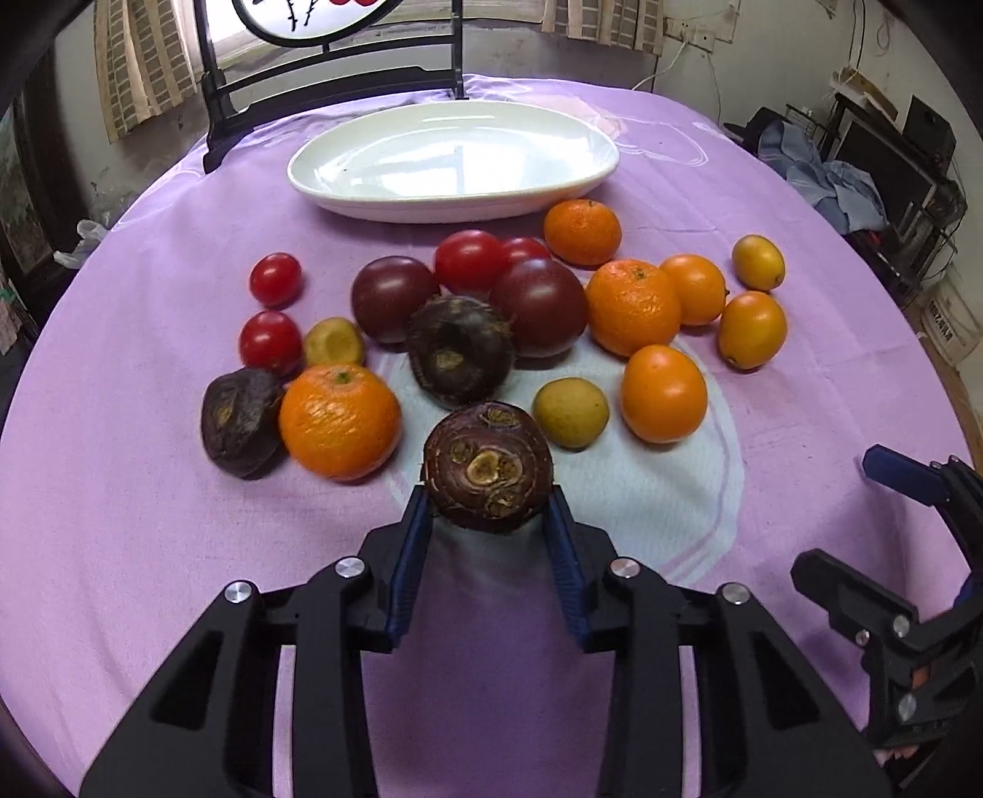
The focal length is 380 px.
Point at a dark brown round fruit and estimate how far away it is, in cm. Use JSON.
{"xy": [486, 458], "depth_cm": 11.0}
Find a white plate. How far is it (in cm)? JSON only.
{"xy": [459, 159], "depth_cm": 26.4}
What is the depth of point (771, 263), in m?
0.18
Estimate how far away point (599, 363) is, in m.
0.16
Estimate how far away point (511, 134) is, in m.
0.29
